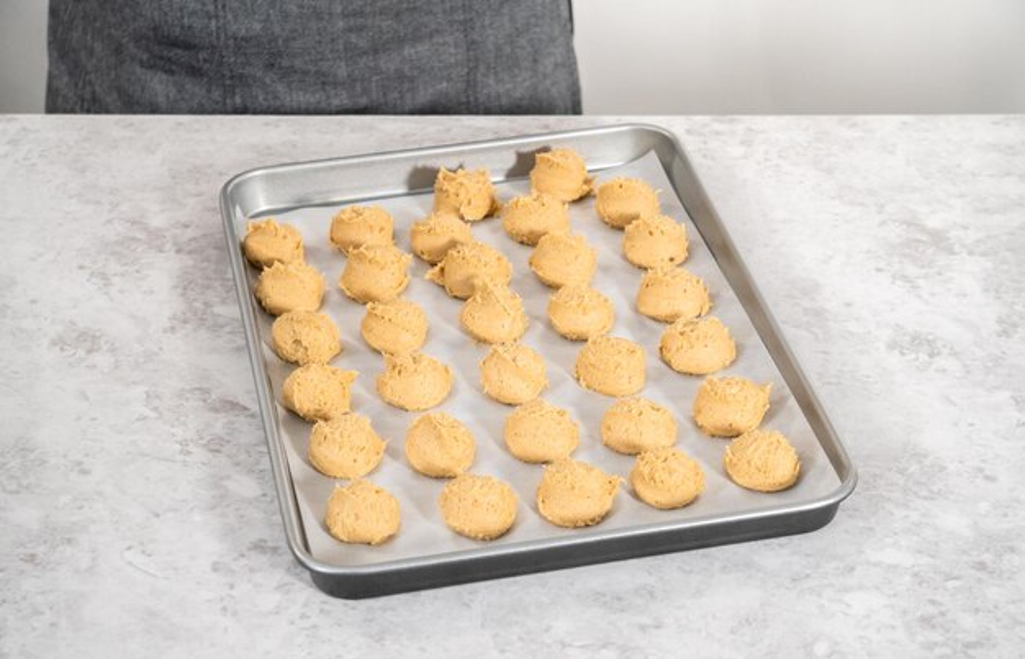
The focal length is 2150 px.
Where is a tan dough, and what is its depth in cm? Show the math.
Pixel: (470, 268)
Edge pixels: (428, 277), (508, 261)
Size in the image = √((508 − 428)² + (277 − 261)²) = 82 px
Actual size ≈ 5.6 cm
Distance from the camera = focal length × actual size / size in the image = 2150 × 5.6 / 82 = 146.8 cm
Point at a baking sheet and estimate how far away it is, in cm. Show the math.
Pixel: (562, 386)
Edge pixels: (272, 386), (783, 386)
Size in the image = 783 − 272 = 511 px
Actual size ≈ 32.6 cm
Distance from the camera = focal length × actual size / size in the image = 2150 × 32.6 / 511 = 137.2 cm
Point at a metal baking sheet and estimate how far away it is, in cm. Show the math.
Pixel: (488, 417)
Edge pixels: (243, 299), (842, 451)
Size in the image = √((842 − 243)² + (451 − 299)²) = 618 px
Actual size ≈ 39.4 cm
Distance from the camera = focal length × actual size / size in the image = 2150 × 39.4 / 618 = 137.1 cm
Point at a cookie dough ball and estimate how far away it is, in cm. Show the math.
Pixel: (575, 494)
Edge pixels: (537, 495), (618, 490)
Size in the image = √((618 − 537)² + (495 − 490)²) = 81 px
Actual size ≈ 4.8 cm
Distance from the camera = focal length × actual size / size in the image = 2150 × 4.8 / 81 = 127.4 cm
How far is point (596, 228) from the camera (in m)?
1.532
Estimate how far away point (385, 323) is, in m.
1.400
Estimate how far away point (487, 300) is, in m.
1.417
